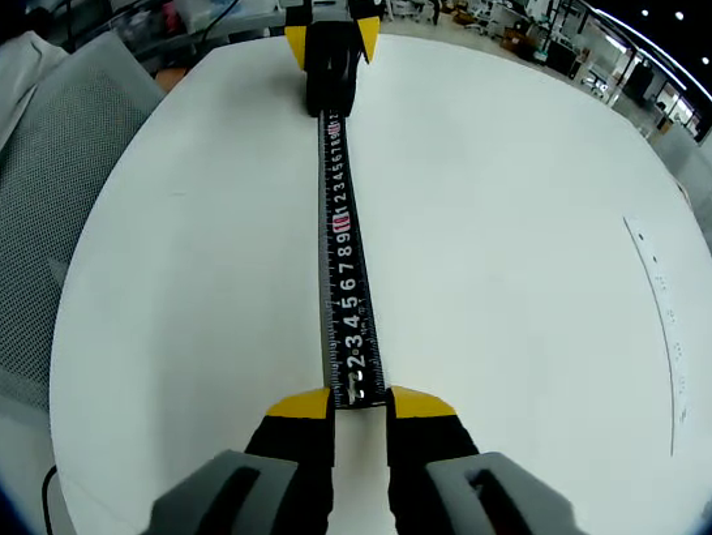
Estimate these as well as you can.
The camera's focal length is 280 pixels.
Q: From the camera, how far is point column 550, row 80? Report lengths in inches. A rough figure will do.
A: 16 inches
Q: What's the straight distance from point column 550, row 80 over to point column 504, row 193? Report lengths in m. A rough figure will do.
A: 0.53 meters
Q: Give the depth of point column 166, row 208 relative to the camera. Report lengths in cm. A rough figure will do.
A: 17 centimeters
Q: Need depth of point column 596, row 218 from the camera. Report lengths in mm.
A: 201 millimeters
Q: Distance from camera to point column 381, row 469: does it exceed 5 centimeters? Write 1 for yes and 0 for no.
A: 1
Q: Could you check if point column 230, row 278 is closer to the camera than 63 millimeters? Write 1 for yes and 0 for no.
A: 0
